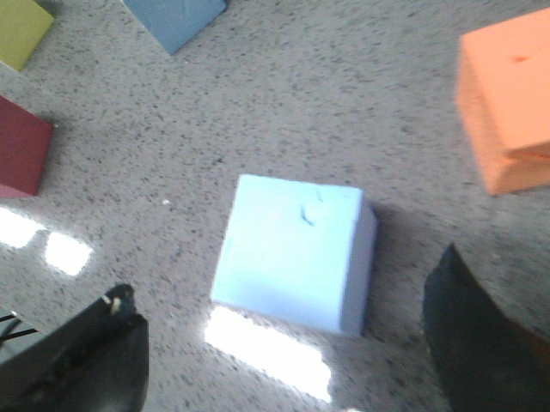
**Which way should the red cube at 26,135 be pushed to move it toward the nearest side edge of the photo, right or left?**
left

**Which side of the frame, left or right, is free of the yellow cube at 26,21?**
right

